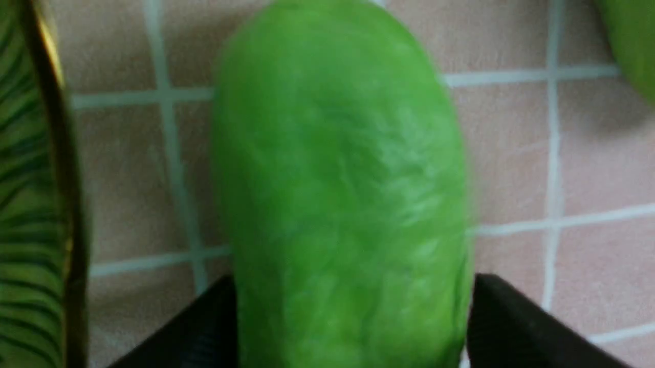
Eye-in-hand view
Input: Pixel (140, 31) is how far from the camera, in metres?
Output: 0.101 m
Input: Pixel (106, 18) is how far from the camera, in metres?
Output: 0.099 m
Input: Pixel (27, 21) is how far from the camera, in metres?
Output: 0.095 m
Input: Pixel (339, 183) is how far from the camera, in metres?
Output: 0.085 m
Input: Pixel (18, 45) is how far from the camera, in metres?
Output: 0.096 m
